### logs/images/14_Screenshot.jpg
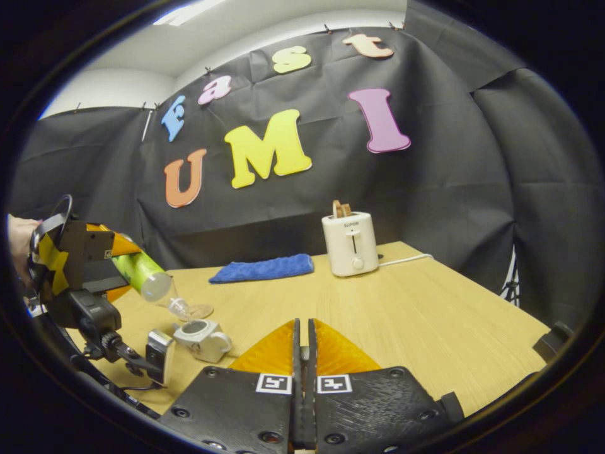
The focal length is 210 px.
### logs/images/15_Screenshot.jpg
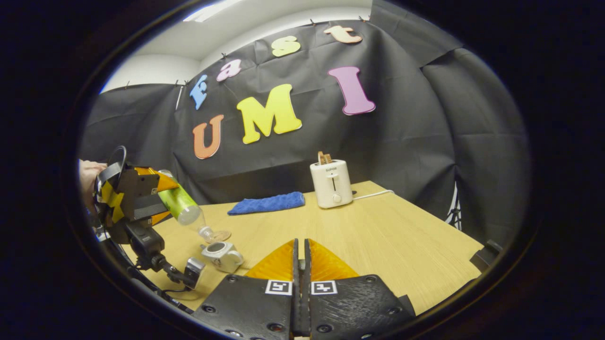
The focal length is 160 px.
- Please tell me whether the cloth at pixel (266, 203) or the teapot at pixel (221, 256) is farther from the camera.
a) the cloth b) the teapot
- a
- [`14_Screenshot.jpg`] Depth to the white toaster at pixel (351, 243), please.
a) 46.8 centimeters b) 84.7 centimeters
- a
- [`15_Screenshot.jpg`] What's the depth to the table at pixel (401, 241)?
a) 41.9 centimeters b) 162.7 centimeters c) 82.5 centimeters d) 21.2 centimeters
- d
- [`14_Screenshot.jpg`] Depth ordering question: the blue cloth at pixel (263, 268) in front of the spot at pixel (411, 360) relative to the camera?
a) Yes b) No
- b
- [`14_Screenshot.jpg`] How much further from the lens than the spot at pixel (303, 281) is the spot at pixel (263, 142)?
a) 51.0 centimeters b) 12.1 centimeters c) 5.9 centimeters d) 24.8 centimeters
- d
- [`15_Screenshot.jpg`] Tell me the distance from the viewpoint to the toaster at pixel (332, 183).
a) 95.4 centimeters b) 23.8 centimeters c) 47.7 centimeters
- c
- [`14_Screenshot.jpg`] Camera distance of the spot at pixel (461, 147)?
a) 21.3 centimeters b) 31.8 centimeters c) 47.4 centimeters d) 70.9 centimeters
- c
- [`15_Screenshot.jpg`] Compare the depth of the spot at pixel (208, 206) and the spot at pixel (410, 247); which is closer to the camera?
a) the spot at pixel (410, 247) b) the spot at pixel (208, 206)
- a
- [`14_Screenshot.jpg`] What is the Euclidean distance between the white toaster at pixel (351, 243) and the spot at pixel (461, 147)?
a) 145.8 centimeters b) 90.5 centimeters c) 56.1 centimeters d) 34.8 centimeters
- c
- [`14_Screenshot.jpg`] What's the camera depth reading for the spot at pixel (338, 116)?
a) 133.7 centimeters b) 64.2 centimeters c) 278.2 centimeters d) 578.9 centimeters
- b
